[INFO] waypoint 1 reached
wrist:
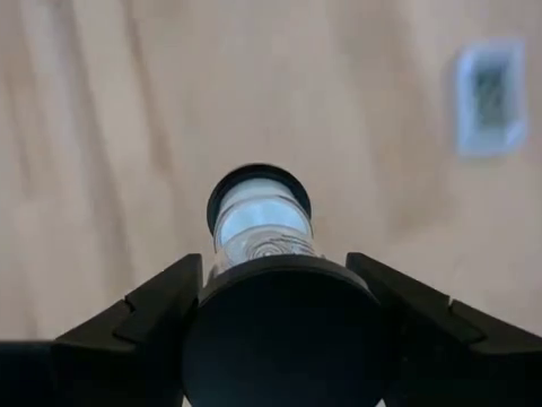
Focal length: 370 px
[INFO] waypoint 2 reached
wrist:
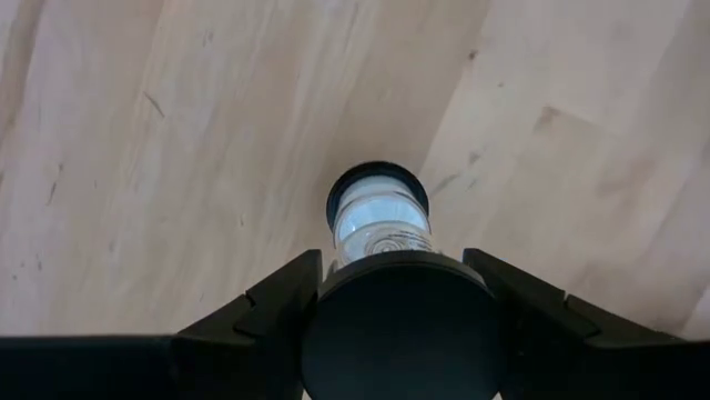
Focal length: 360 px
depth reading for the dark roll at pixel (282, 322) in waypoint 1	7.3 cm
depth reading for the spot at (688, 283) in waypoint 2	21.0 cm
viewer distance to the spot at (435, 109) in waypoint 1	25.6 cm
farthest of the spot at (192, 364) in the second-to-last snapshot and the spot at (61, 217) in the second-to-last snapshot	the spot at (61, 217) in the second-to-last snapshot
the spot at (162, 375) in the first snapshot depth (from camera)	6.9 cm
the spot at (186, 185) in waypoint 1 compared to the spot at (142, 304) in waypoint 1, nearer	the spot at (142, 304) in waypoint 1
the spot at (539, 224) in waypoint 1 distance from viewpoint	25.0 cm
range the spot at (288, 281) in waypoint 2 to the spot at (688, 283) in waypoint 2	24.9 cm
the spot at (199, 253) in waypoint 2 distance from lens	18.2 cm
